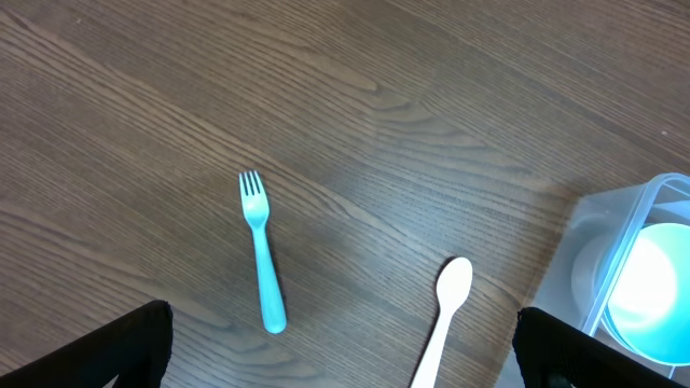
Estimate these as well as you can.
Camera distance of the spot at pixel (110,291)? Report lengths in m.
~0.340m
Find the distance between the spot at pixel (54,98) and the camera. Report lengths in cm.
~35.1cm
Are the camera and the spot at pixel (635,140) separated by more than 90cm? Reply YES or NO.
NO
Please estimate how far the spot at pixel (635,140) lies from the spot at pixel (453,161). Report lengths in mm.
~204mm
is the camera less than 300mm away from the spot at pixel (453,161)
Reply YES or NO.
NO
